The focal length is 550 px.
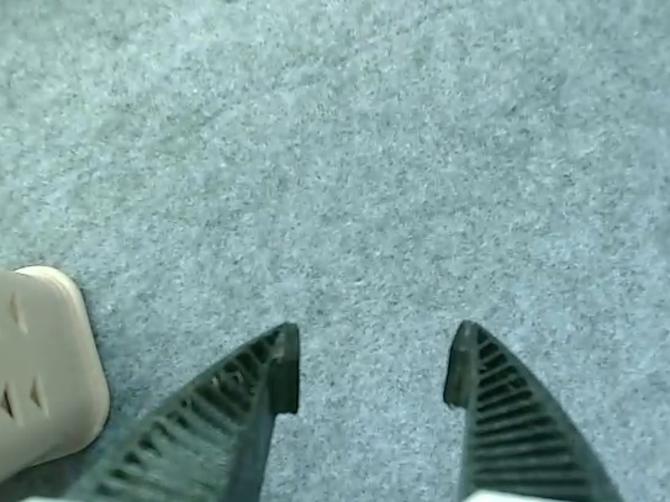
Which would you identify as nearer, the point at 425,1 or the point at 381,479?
the point at 381,479

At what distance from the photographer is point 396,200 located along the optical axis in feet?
0.737

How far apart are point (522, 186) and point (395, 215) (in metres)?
0.053

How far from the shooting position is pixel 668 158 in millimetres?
228

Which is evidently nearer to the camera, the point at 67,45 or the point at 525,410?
the point at 525,410

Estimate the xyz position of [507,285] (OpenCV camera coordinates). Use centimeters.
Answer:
(6.8, 1.4, 21.9)

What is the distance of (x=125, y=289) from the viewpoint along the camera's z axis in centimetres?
21.8

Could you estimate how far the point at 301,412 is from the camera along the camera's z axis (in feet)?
0.688

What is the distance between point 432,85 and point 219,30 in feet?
0.310

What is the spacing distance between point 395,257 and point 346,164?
43 mm

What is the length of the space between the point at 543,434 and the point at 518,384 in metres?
0.015

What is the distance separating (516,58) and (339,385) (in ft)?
0.509

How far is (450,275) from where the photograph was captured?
21.9 centimetres

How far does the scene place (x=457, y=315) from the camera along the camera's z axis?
0.710 ft

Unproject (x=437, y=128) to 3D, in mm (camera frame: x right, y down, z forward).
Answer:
(43, -51, 231)

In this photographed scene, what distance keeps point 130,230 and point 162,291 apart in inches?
1.12

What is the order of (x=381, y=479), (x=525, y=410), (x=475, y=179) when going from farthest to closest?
(x=475, y=179) → (x=381, y=479) → (x=525, y=410)

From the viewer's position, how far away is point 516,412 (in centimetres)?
10.0

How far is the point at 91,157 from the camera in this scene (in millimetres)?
228

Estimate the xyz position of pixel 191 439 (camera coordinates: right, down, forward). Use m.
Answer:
(-0.025, 0.033, 0.097)

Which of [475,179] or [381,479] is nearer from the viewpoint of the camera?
[381,479]

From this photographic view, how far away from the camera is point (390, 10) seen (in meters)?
0.241

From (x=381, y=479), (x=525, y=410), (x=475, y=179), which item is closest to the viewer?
(x=525, y=410)
